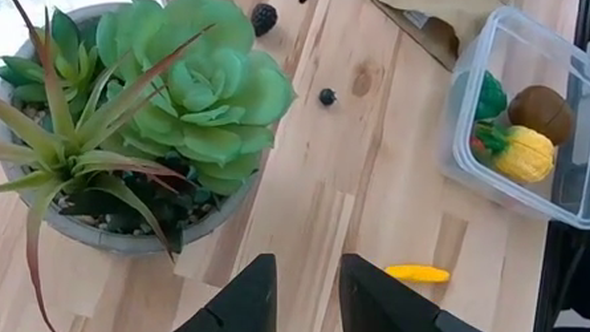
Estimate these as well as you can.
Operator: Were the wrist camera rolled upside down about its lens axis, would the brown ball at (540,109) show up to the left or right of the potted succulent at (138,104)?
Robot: left
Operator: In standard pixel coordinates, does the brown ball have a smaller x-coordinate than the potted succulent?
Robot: no
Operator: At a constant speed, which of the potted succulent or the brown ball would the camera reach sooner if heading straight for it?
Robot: the potted succulent
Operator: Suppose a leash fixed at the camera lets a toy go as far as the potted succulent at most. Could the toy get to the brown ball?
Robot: no
